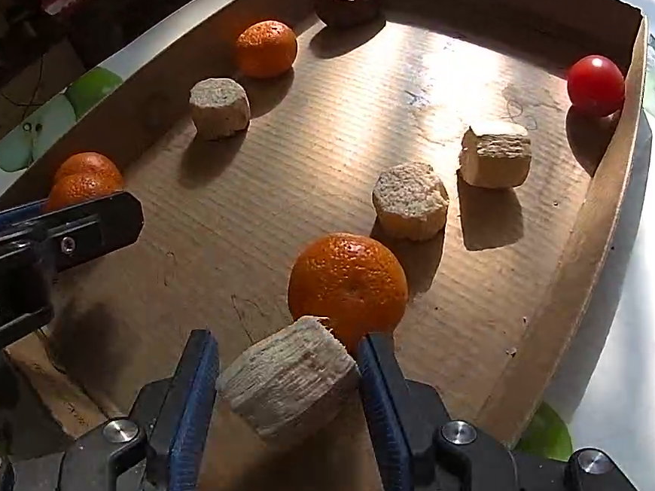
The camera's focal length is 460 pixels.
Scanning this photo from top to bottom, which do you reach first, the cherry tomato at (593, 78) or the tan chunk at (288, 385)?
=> the cherry tomato
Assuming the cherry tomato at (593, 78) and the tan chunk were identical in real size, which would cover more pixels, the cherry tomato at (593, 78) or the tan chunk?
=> the tan chunk
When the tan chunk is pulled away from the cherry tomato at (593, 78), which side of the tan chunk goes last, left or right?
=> right
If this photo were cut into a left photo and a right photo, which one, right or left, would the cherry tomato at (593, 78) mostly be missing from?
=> left
